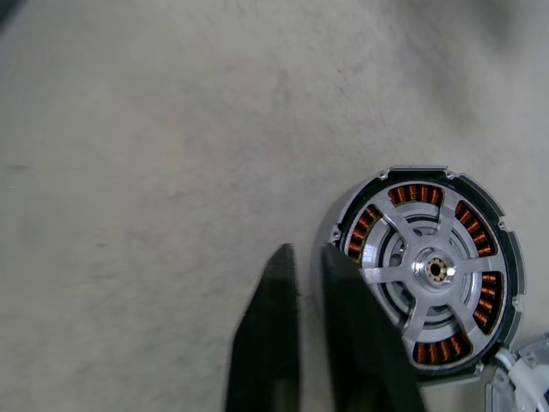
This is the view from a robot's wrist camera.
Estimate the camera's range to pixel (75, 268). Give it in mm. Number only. 120
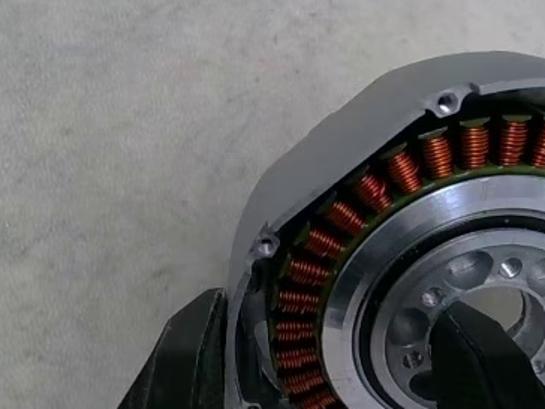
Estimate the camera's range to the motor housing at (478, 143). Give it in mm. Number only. 83
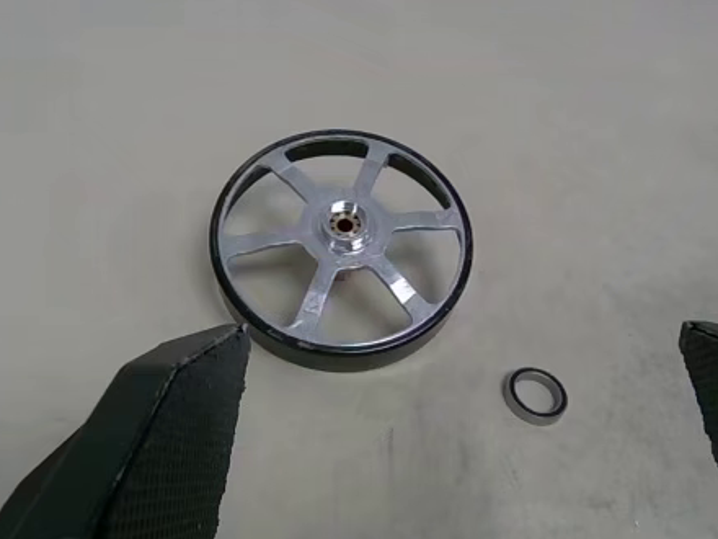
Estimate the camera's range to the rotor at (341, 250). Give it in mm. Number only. 194
